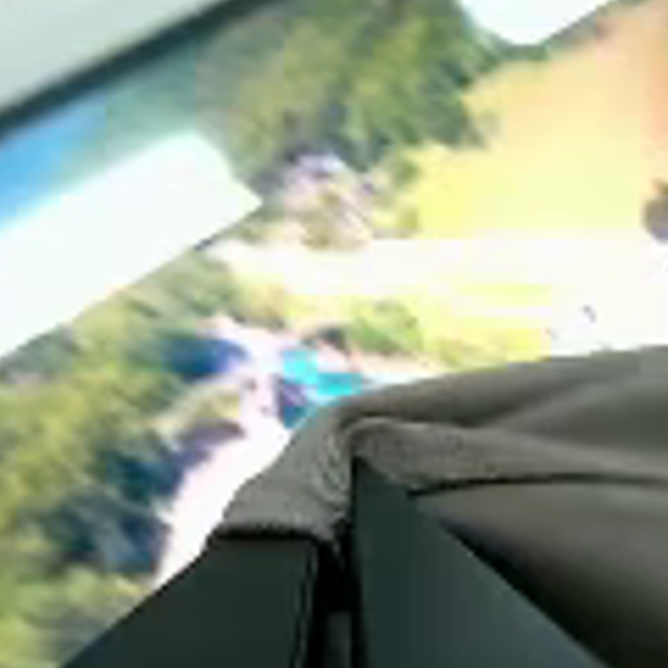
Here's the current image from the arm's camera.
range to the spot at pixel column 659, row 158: 40 in
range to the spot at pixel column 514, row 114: 42 in
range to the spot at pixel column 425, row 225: 39 in
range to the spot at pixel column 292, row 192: 40 in
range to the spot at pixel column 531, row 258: 38 in
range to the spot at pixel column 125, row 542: 32 in
